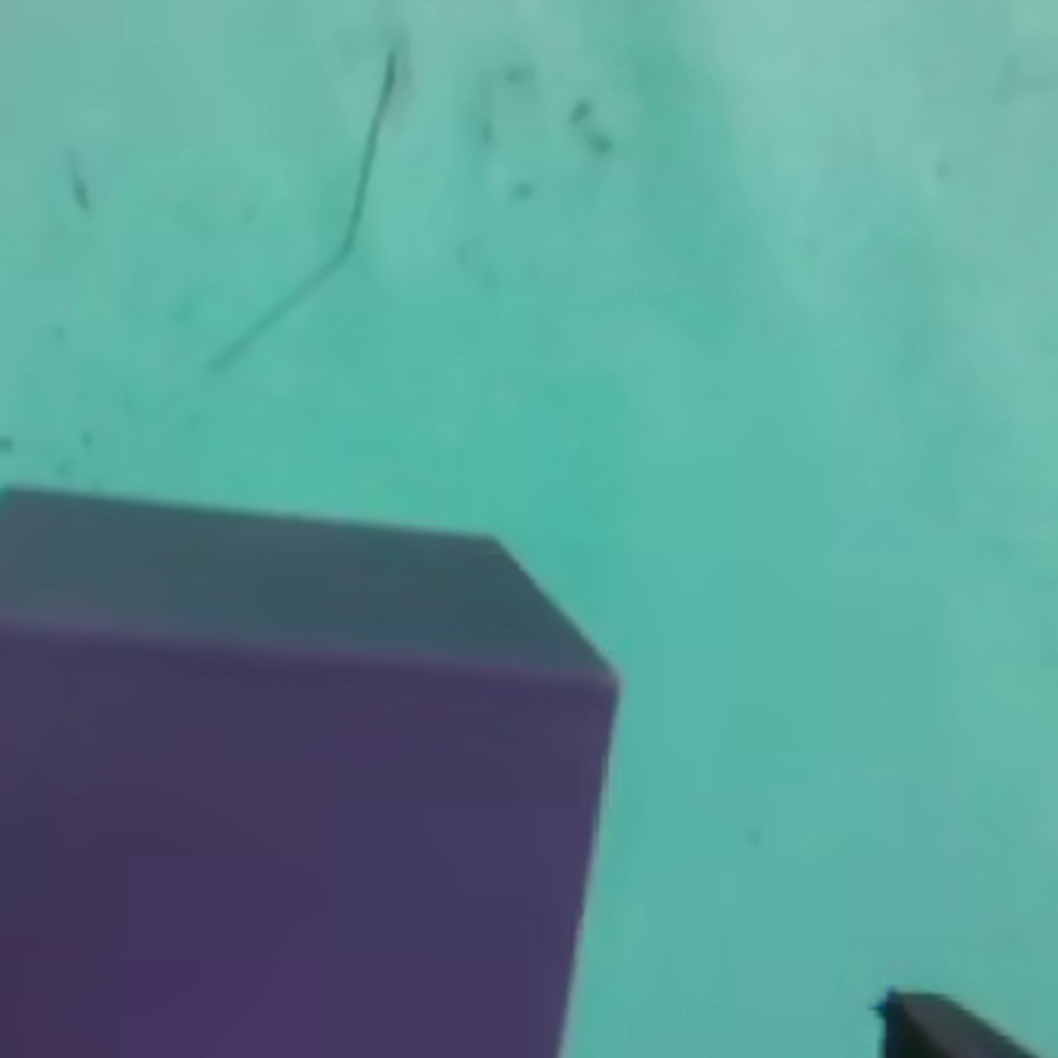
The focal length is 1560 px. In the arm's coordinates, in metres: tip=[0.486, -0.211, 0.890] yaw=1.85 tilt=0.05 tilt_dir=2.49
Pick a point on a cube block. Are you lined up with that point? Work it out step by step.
Cube block: at (231, 948)
Where the gripper would land: (314, 945)
Gap right in the image ≈ -0.006 m
Gap up in the image ≈ 0.000 m
Image right, in the arm's axes = (cos(yaw), sin(yaw)) = (cos(1.85), sin(1.85)) = (-0.276, 0.961)
Image up, in the arm's axes = (-sin(yaw), cos(yaw)) = (-0.961, -0.276)
Move = gap right × image right + gap up × image up = -0.006 × (-0.276, 0.961) + 0.000 × (-0.961, -0.276) = (0.002, -0.006) m
Goal = tip + move = (0.486, -0.211) + (0.002, -0.006) = (0.488, -0.217) m
Length of the move = √(0.002² + (-0.006)²) = 0.006 m
Lined up (within 0.02 m)? 0.006 < 0.02, so yes
